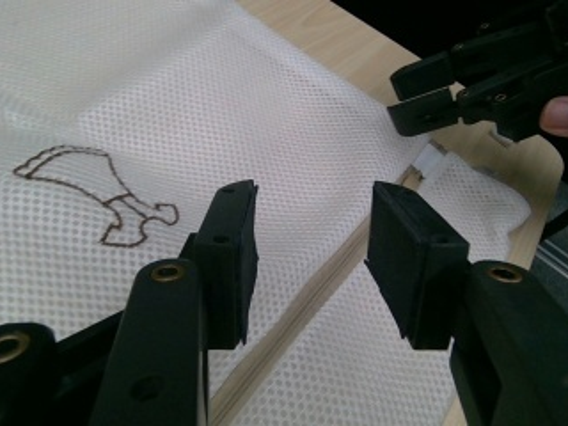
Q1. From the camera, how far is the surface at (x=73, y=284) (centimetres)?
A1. It's 16.6 centimetres away.

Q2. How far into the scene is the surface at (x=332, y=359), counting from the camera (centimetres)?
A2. Depth: 19.7 centimetres.

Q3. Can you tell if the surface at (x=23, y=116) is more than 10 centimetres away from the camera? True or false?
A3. true

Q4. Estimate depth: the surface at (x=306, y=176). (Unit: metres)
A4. That's 0.247 metres.

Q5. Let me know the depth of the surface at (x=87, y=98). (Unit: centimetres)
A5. Roughly 23.7 centimetres.

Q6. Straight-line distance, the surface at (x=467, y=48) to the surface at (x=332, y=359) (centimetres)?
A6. Around 20.5 centimetres, point to point.

